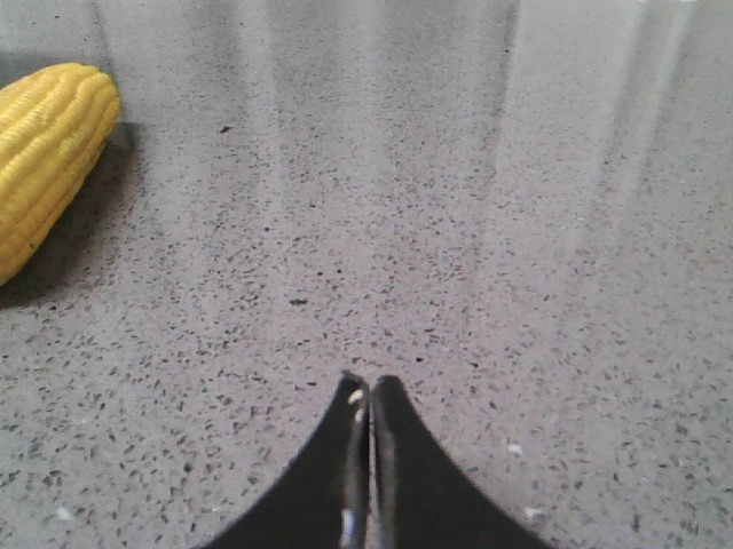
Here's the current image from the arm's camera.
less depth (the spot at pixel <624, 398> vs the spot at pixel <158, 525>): The spot at pixel <158, 525>.
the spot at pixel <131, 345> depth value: 186 mm.
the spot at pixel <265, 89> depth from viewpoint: 375 mm.
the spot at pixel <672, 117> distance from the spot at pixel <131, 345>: 331 mm.
